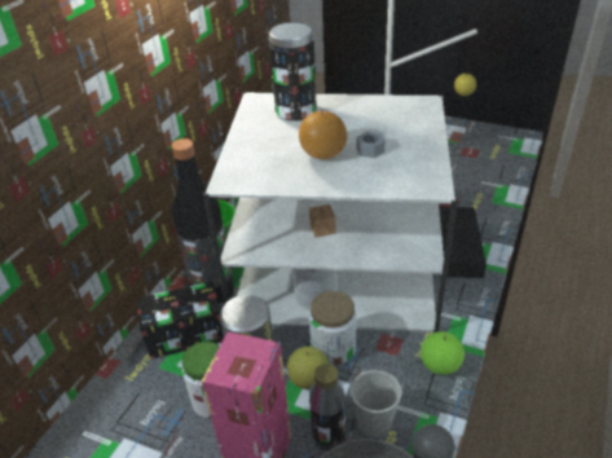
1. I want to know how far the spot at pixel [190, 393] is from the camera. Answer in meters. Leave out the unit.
0.852
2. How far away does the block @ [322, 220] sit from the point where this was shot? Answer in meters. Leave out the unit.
0.954
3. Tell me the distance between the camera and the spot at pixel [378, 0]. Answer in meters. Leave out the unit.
1.430
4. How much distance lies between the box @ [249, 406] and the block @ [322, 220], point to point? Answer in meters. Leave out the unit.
0.360
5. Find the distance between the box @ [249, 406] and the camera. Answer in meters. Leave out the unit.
0.681
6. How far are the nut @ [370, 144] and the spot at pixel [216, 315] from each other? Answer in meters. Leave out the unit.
0.355
